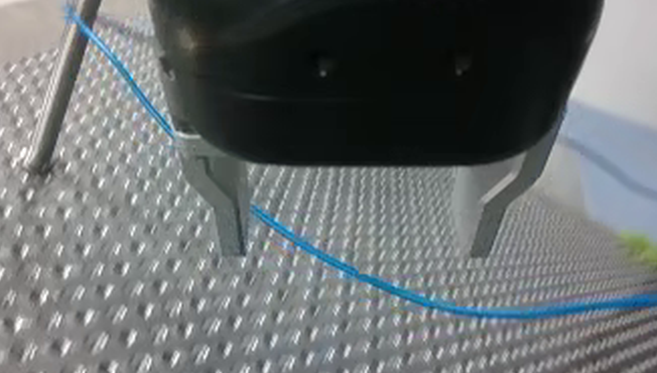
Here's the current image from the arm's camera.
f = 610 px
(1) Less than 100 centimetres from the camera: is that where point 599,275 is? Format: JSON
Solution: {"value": true}
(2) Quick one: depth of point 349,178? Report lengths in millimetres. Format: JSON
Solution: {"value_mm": 527}
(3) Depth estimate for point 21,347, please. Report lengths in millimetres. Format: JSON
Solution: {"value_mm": 226}
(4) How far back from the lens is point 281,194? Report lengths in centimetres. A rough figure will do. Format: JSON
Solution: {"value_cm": 44}
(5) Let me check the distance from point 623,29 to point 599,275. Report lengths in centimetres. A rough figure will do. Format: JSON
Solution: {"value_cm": 90}
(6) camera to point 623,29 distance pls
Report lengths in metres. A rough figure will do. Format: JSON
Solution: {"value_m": 1.34}
